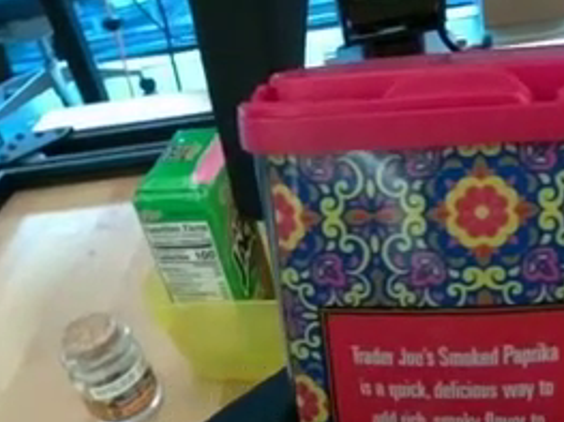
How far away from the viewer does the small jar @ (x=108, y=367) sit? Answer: 37 centimetres
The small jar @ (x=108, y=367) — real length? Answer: 7 centimetres
